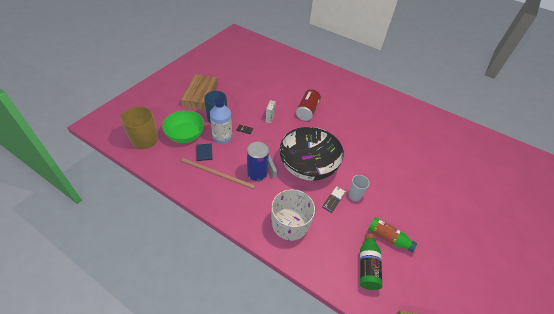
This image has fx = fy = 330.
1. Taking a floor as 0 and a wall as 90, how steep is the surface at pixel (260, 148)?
0 degrees.
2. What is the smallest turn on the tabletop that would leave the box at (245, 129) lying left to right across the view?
17 degrees.
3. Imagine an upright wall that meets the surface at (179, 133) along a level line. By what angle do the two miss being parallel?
90 degrees.
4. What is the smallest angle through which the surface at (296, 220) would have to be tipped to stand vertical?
90 degrees.
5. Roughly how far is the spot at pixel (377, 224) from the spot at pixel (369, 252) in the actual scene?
4 in.
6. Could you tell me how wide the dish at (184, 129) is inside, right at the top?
5 in.
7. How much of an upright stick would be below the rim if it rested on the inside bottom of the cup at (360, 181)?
3 in.
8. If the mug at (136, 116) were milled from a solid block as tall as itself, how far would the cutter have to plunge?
4 in.
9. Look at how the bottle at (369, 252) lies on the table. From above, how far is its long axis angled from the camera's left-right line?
81 degrees.
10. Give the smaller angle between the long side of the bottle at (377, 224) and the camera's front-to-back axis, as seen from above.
60 degrees.
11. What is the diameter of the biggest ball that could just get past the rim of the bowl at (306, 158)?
8 in.
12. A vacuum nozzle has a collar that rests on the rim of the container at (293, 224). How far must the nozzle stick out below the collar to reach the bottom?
3 in.
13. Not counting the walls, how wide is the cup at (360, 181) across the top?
2 in.
